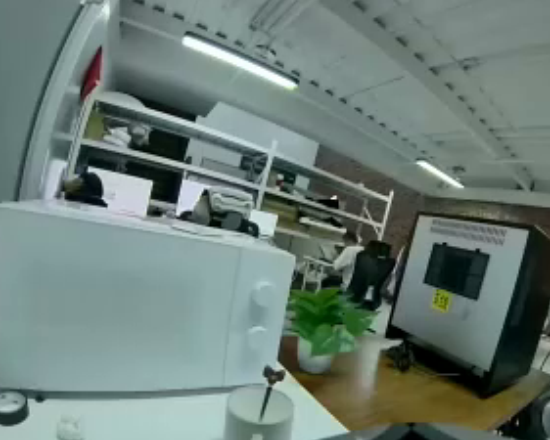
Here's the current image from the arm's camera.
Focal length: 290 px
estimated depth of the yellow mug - Yellow mug not visible.
